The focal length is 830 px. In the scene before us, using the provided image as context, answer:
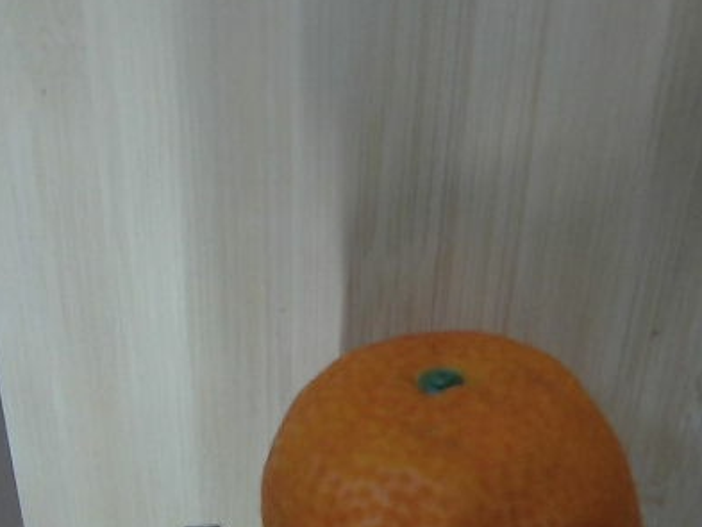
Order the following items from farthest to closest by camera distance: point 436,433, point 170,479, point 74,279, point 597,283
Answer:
point 170,479
point 74,279
point 597,283
point 436,433

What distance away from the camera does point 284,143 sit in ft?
0.559

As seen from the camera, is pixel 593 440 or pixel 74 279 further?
pixel 74 279

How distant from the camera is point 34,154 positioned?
187 millimetres

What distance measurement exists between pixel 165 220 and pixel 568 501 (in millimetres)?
105

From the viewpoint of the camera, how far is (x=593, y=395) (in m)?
0.177

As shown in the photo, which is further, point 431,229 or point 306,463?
point 431,229

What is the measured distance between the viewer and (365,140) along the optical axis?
0.543ft

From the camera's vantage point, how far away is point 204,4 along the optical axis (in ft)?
0.533

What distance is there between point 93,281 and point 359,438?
88 mm

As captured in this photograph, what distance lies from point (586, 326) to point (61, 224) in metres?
0.120

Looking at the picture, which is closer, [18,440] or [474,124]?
[474,124]

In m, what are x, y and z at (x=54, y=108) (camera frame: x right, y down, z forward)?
(-0.063, -0.033, 0.181)

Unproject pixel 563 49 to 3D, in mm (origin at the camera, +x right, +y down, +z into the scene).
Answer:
(38, -39, 148)

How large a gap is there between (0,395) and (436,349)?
0.130 metres

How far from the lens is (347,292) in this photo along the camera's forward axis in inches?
7.14

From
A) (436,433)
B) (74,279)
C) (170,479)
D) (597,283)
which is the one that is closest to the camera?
(436,433)

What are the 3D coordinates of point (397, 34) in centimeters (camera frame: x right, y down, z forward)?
(0.9, -4.3, 15.5)

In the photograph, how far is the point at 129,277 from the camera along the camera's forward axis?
0.195 meters

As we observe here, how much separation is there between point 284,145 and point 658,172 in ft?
0.242

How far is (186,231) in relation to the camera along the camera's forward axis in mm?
185

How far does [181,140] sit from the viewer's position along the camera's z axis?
17.6 centimetres

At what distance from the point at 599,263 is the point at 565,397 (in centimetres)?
2.9
